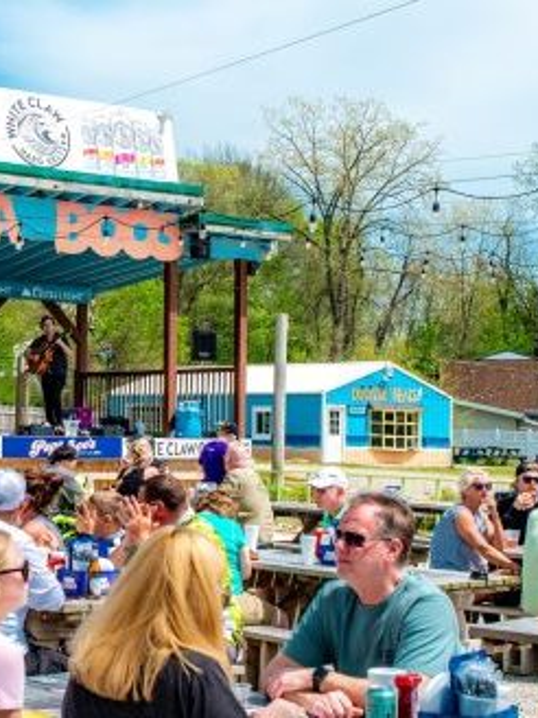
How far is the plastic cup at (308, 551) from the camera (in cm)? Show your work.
Opposite edges: (307, 533), (307, 565)
Actual span ≈ 20.8 cm
Apparent span = 565 - 533 = 32 px
Focal length ≈ 1390 px
Distance = focal length × actual span / apparent span = 1390 × 20.8 / 32 = 903.5 cm
